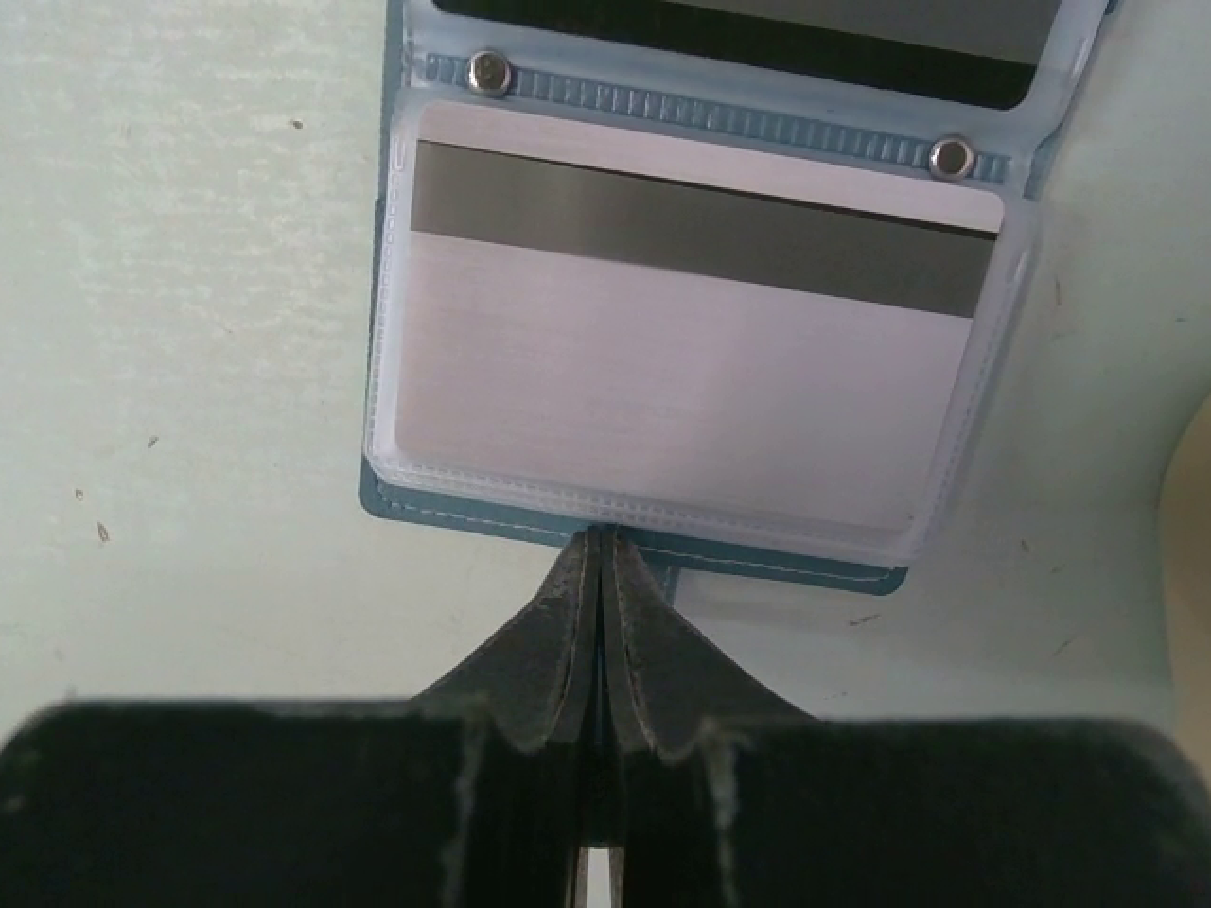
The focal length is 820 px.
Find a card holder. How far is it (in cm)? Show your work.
Location: (708, 241)
Opposite edges: (377, 260), (1017, 298)
Apparent size = √((1017 − 377)² + (298 − 260)²) = 641 px
True size ≈ 9.7 cm
Distance = focal length × true size / apparent size = 820 × 9.7 / 641 = 12.4 cm
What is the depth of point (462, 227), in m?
0.12
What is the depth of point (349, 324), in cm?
14.3
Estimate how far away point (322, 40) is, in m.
0.12
